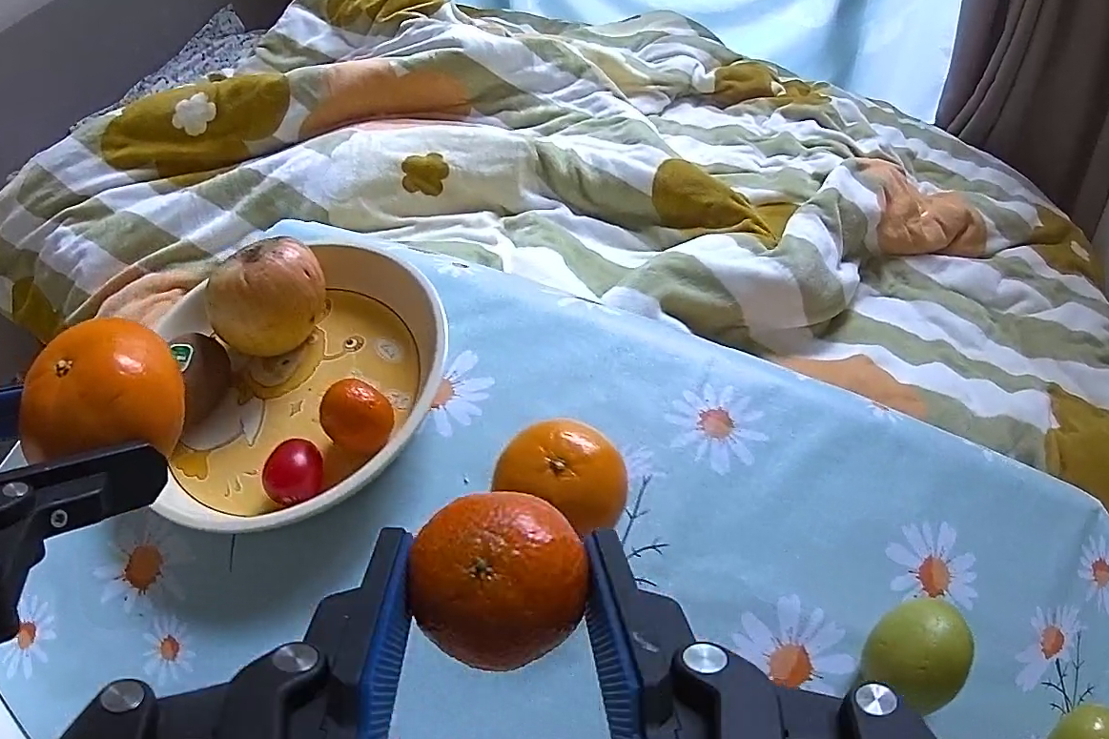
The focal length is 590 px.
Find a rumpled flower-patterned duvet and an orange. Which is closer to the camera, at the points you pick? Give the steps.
Rumpled flower-patterned duvet: pixel (587, 151), depth ≈ 71.4 cm
Orange: pixel (562, 473), depth ≈ 23.2 cm
Compare the depths: 23.2 < 71.4
Closer: orange
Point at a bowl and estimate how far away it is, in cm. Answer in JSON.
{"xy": [430, 359], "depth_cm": 30.2}
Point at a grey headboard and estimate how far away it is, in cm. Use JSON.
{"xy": [110, 65], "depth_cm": 94.7}
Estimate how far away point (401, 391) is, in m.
0.314
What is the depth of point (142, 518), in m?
0.288
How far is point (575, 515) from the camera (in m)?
0.230
